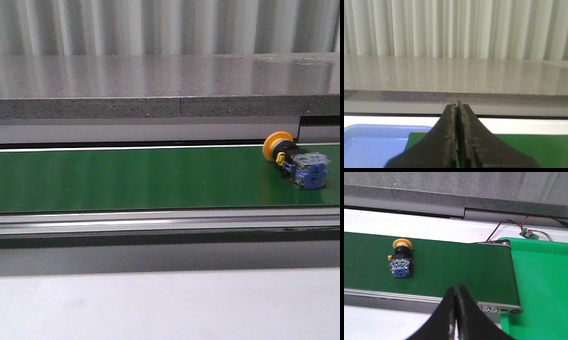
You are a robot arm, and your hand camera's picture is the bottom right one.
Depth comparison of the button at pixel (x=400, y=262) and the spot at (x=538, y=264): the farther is the spot at (x=538, y=264).
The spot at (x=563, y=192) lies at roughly 54.8 cm from the camera.
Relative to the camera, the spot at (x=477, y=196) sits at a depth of 50.5 cm.
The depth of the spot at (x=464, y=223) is 56.8 cm.
